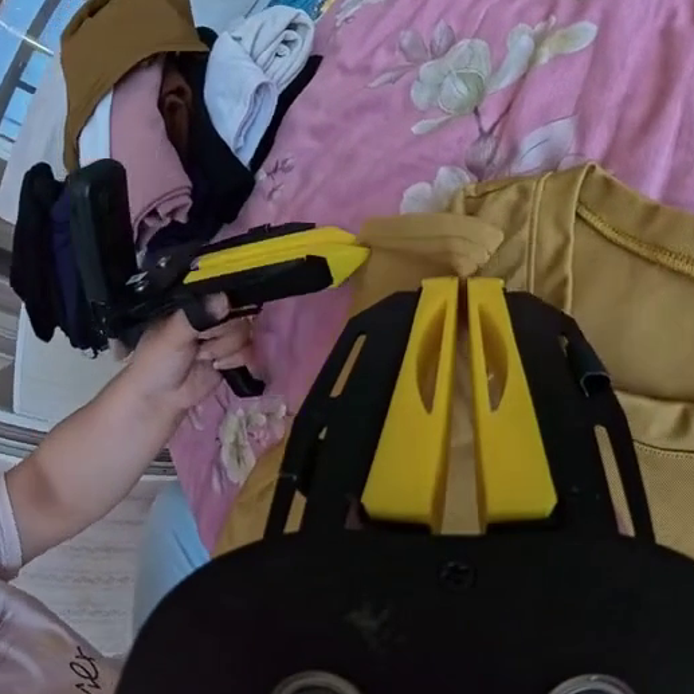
(1) how far between the surface at (607, 113) and the surface at (620, 2)
(in mm) Roughly is fine.
Solution: 100 mm
(2) how far between the surface at (275, 188) and the surface at (485, 207)
(in mm) Roughly is fine.
Solution: 317 mm
(3) how far between the surface at (214, 450) and the surface at (177, 39)
(in mm) Roughly is fine.
Solution: 526 mm
